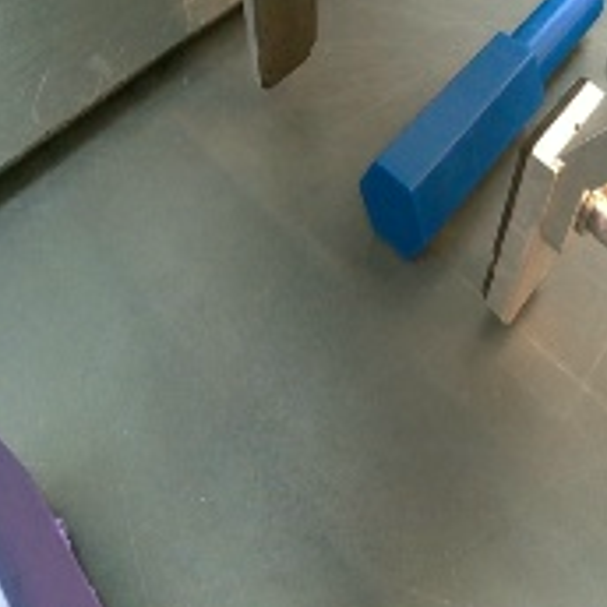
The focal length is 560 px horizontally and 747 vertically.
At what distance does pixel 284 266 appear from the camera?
14.6cm

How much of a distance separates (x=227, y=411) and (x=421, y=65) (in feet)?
0.353

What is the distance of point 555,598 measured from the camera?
103 millimetres

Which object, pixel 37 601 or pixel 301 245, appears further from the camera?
pixel 301 245

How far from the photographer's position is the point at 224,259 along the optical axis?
148 mm

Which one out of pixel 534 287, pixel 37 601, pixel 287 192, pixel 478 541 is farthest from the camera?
pixel 287 192

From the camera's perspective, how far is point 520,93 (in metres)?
0.144

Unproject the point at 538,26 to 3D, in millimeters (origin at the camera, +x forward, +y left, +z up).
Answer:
(155, -69, 61)

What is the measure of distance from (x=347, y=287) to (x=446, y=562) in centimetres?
5.5

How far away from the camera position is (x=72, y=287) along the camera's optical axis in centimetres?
14.9

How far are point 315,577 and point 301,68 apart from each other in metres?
0.122

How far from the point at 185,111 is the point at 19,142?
0.047 m

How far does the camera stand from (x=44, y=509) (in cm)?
10.8

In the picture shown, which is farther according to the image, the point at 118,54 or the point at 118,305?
the point at 118,54

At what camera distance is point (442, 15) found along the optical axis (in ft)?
0.622

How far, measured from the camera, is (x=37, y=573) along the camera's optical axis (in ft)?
0.254

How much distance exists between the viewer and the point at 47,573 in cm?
8.2

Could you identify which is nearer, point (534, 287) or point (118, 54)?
point (534, 287)

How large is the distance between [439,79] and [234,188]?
0.235ft

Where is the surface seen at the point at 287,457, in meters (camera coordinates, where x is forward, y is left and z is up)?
(0.122, 0.003, -0.025)

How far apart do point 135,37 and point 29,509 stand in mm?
116

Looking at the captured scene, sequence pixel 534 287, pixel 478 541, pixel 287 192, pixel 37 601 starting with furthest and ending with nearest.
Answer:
pixel 287 192
pixel 534 287
pixel 478 541
pixel 37 601

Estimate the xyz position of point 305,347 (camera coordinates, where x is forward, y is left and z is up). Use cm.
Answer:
(13.4, -0.1, -0.8)
